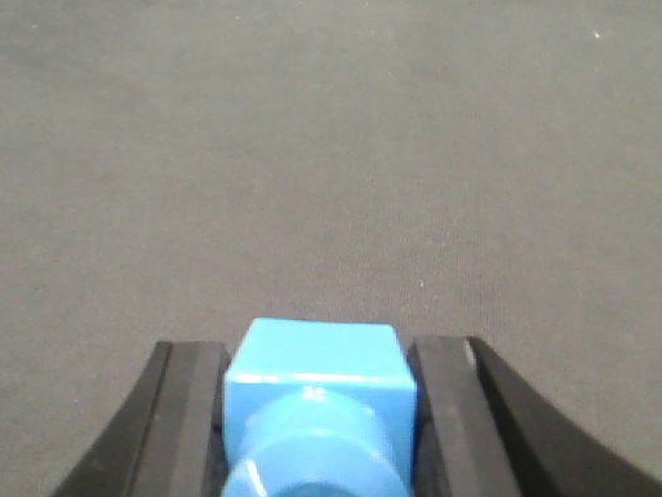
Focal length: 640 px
1. How far does the spot at (249,447) lie from the point of view of this shot?
93 millimetres.
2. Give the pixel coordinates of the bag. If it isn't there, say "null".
null
3. What's the length of the vector from the spot at (142,222) to the blue block at (316,375)? If it isn't there, say "null".
501 millimetres.
4. What depth would a depth sensor at the camera report for the spot at (472,172)?
627 millimetres.
